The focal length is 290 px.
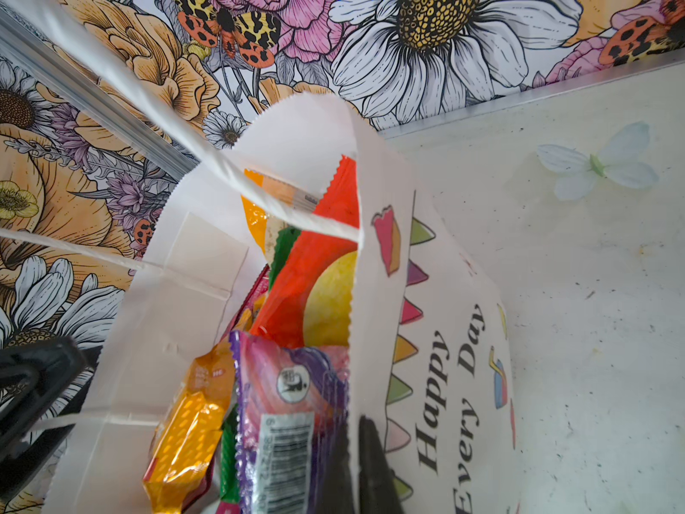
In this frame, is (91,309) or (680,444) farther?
(91,309)

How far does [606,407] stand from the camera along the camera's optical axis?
0.756 ft

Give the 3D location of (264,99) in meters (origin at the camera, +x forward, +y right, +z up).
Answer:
(0.534, -0.138, 0.260)

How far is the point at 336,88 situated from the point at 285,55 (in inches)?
3.40

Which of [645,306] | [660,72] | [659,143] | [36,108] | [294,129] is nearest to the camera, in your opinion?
[294,129]

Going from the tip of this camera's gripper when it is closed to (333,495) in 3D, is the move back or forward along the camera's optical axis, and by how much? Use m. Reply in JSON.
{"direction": "back", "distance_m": 0.032}

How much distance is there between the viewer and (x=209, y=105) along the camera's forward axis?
57.5 cm

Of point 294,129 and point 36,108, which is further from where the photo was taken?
point 36,108

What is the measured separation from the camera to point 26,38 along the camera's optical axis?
1.716 ft

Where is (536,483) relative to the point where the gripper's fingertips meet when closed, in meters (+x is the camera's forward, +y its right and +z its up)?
(0.140, 0.165, -0.129)

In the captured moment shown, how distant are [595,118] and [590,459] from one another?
0.348m

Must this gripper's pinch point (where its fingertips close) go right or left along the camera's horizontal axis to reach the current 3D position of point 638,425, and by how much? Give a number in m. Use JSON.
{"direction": "right", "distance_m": 0.240}

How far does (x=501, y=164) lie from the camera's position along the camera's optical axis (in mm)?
373

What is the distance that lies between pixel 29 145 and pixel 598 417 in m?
0.871

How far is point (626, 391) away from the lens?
0.228m

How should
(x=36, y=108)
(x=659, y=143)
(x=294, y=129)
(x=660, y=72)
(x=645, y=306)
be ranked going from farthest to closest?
(x=36, y=108)
(x=660, y=72)
(x=659, y=143)
(x=645, y=306)
(x=294, y=129)

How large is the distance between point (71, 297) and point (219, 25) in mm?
520

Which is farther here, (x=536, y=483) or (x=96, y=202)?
(x=96, y=202)

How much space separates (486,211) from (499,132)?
119 millimetres

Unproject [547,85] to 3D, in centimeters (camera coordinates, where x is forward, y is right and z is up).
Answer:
(40.8, 29.3, 22.9)

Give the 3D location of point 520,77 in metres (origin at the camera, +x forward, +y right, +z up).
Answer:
(0.409, 0.254, 0.237)

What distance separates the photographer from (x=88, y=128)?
0.604m

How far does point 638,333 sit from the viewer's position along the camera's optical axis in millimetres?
240

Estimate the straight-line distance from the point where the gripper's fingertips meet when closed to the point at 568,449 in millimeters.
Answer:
258

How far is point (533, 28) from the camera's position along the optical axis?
356mm

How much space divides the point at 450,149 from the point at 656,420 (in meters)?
0.353

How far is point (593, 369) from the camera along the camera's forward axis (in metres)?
0.245
